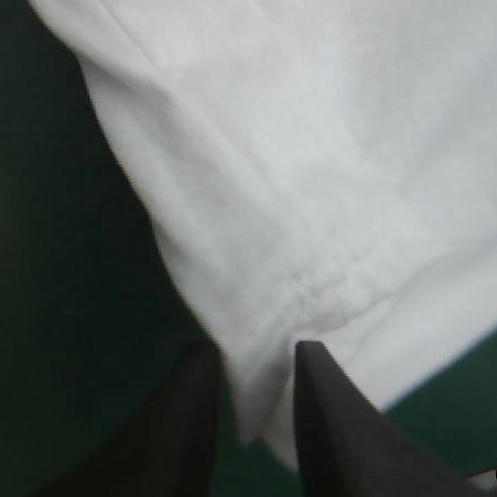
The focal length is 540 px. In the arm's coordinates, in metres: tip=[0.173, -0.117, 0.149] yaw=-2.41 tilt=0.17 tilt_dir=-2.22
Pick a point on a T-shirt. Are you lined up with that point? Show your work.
T-shirt: at (370, 155)
Going straight down, the gripper lands at: (224, 268)
Offset right in the picture ≈ 0.048 m
Offset up in the picture ≈ 0.037 m
Picture right, in the arm's axes = (cos(yaw), sin(yaw)) = (cos(-2.41), sin(-2.41)) = (-0.744, -0.668)
Picture up, in the arm's axes = (-sin(yaw), cos(yaw)) = (0.668, -0.744)
Move = offset right × picture right + offset up × picture up = 0.048 × (-0.744, -0.668) + 0.037 × (0.668, -0.744) = (-0.011, -0.060) m
Goal = tip + move = (0.173, -0.117) + (-0.011, -0.060) = (0.162, -0.177) m
Distance to move = √((-0.011)² + (-0.060)²) = 0.061 m
Lined up (within 0.02 m)? 0.061 ≥ 0.02, so no
